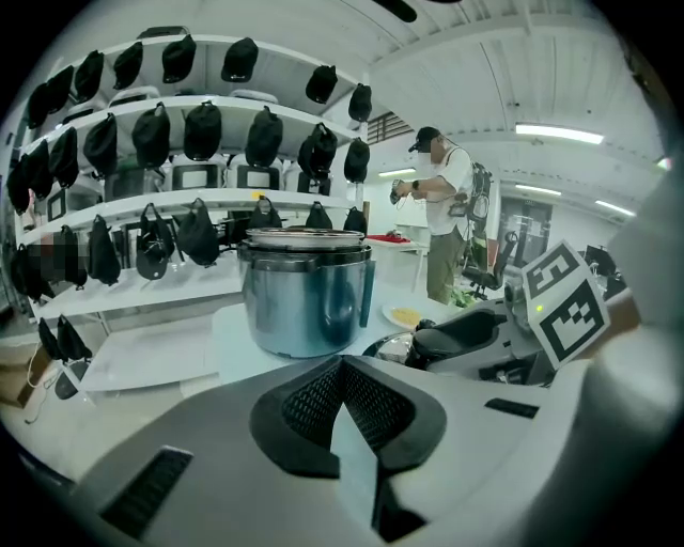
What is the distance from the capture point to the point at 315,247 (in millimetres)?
204

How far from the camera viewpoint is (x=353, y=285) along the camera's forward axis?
241 millimetres

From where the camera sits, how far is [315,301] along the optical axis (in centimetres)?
21.8

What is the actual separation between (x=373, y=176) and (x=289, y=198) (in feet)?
15.391

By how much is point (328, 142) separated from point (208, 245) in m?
0.679

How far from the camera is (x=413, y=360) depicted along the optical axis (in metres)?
0.186

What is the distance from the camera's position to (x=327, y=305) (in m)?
0.226

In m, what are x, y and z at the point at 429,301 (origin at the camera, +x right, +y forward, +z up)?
(0.314, 0.533, -0.092)

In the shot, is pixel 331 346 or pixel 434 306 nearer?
pixel 331 346

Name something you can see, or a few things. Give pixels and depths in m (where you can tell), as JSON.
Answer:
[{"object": "person", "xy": [442, 208]}, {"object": "cooker", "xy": [309, 295], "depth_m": 0.212}]

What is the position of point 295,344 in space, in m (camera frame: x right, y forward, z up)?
(-0.071, 0.235, -0.107)

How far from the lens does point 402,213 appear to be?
398.6 cm

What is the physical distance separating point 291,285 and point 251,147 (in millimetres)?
673

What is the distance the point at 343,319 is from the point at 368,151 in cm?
92.2

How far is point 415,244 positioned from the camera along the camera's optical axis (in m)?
1.664

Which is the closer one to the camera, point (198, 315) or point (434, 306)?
point (434, 306)

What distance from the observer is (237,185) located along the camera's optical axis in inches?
26.46

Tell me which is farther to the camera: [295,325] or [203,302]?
[203,302]
